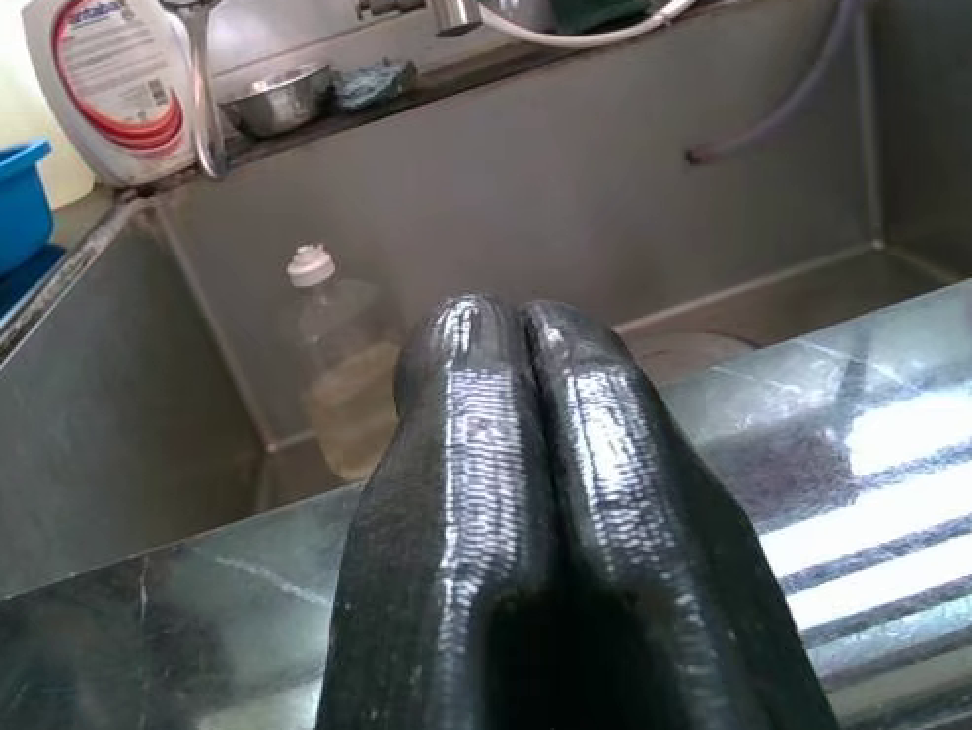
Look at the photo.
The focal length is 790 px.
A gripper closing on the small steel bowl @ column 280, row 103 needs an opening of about 3.7 centimetres.
